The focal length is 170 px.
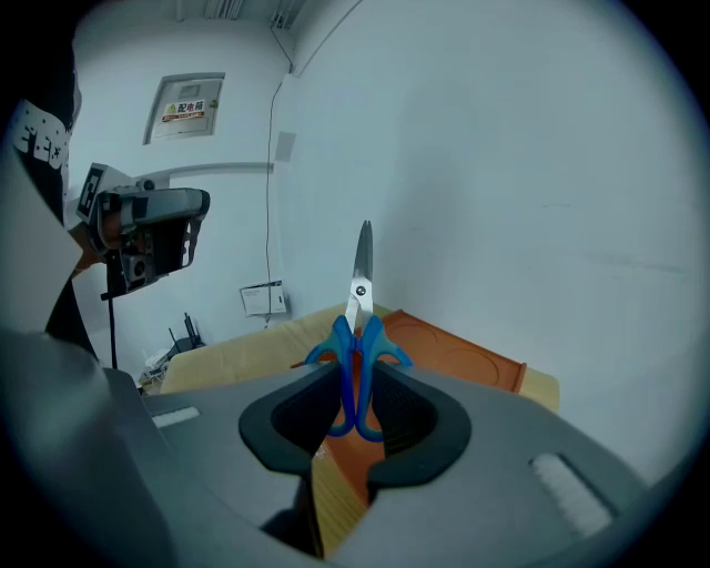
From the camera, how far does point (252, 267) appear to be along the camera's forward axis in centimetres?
101.0

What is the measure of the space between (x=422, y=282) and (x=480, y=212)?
20.2cm

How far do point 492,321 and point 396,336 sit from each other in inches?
7.90

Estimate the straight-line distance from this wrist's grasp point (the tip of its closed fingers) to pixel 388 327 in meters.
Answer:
0.19

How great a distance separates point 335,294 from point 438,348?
559 mm

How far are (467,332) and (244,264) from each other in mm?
1199

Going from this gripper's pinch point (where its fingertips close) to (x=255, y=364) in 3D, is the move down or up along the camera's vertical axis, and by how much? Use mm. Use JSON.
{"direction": "down", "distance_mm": 120}

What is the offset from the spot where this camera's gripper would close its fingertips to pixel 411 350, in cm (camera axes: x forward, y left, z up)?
(12.2, -8.7, -4.8)

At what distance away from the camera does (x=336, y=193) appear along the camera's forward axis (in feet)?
1.93

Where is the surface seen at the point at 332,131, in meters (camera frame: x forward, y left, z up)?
(0.526, 0.095, 0.589)

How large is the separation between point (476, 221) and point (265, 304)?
122.3 centimetres

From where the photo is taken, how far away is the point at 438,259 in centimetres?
34.5

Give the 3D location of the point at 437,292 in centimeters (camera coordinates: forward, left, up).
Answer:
(36.2, -18.7, -2.6)

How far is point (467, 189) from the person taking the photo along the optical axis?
0.26m

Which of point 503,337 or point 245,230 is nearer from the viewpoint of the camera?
point 503,337

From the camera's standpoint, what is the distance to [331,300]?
770 mm

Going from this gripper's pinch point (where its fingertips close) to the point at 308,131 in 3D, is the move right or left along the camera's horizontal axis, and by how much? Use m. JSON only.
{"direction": "left", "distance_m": 0.229}

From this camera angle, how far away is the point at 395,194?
1.298ft

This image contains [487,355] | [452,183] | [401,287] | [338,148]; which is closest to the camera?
[487,355]

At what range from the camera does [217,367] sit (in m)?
0.27

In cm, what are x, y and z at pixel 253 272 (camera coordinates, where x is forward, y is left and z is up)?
(102.1, 69.1, 5.7)

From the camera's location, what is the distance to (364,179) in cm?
46.6

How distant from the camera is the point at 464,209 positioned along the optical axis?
0.908 ft

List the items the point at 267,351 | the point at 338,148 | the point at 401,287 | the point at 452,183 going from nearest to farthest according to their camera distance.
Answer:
the point at 452,183
the point at 267,351
the point at 401,287
the point at 338,148

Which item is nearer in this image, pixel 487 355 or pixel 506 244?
pixel 487 355

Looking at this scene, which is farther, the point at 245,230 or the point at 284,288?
the point at 284,288

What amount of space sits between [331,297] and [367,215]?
42.0 cm
